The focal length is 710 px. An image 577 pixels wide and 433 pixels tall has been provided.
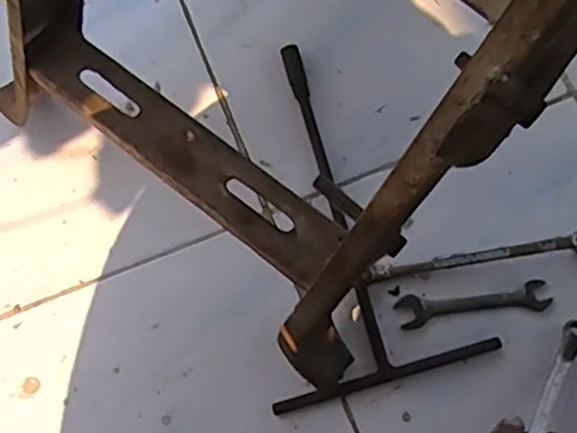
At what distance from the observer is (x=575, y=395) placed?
1.933 feet

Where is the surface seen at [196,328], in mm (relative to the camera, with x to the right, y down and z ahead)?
(-77, 95, 597)

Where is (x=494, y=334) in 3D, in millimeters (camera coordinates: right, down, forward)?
(173, 100, 594)

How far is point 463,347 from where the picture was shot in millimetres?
593

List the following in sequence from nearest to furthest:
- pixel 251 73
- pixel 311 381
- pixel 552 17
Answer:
pixel 552 17, pixel 311 381, pixel 251 73

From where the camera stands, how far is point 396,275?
1.977 ft

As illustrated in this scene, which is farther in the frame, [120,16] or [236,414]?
[120,16]

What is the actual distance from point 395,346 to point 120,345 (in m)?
0.230

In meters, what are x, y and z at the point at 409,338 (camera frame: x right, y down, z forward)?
(0.102, 0.103, 0.595)

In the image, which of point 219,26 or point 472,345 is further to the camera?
point 219,26

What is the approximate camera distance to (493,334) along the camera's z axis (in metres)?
0.595

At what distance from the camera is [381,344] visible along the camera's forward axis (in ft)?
1.934

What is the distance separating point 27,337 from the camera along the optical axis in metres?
0.593

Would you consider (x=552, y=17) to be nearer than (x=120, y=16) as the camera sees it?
Yes

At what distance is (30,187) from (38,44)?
0.457 ft

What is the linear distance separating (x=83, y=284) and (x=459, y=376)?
1.070 ft

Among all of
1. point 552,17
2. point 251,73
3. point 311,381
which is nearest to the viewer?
point 552,17

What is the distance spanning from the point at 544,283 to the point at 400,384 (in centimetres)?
15.1

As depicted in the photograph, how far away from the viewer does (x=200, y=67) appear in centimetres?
64.4

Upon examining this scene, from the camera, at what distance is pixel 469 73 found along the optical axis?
280 mm

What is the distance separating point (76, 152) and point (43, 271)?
0.353 feet

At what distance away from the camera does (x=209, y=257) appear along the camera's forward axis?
611 millimetres

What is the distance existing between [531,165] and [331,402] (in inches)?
10.79
